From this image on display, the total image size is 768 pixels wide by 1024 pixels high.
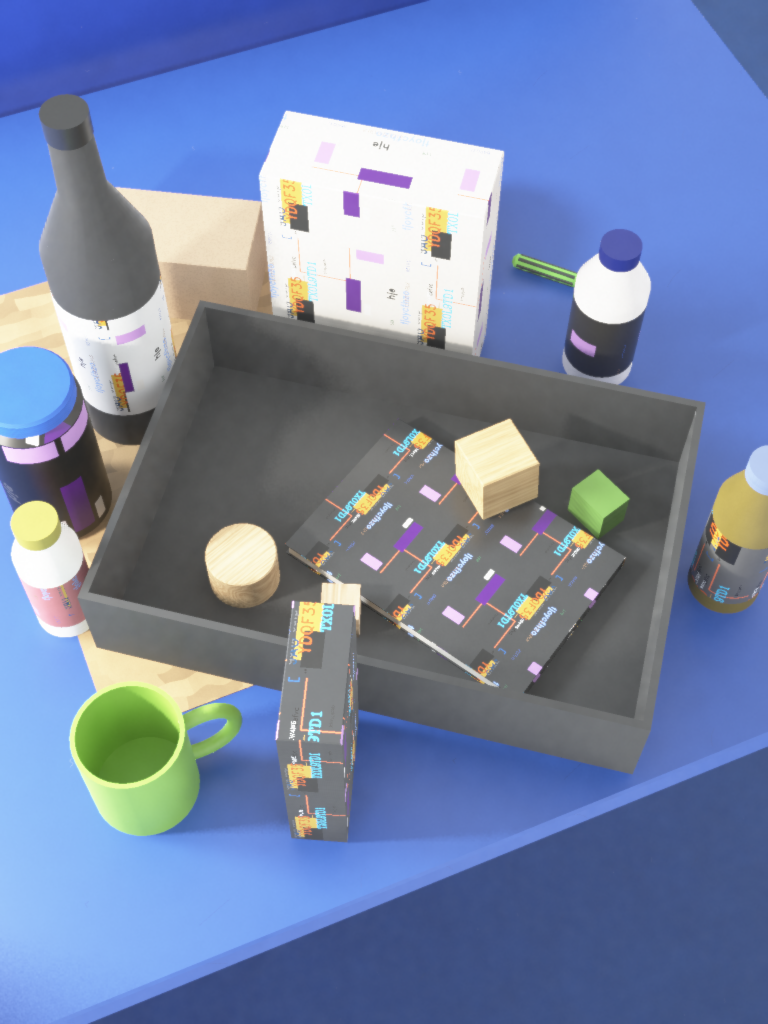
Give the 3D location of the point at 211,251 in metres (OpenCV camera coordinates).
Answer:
(-0.133, -0.201, 1.107)

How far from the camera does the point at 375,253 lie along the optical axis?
1.006 meters

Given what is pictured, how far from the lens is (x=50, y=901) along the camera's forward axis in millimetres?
916

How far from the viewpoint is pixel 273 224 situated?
1.007m

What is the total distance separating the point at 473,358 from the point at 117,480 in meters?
0.282

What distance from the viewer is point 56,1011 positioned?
34.68 inches

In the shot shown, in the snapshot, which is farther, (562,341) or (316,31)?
(316,31)

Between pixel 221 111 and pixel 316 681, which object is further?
pixel 221 111

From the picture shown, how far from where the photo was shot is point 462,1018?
5.833 feet

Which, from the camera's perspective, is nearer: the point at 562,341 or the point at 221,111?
the point at 562,341

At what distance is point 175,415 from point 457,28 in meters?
0.527

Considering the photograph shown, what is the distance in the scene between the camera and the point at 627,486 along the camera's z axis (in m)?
1.076

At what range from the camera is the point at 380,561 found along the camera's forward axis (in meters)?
1.027

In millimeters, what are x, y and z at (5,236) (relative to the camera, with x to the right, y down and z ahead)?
(-319, -232, 1208)

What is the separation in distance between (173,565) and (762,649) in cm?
42.4

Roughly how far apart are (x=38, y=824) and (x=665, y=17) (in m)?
0.928

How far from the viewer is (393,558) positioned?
102.8cm
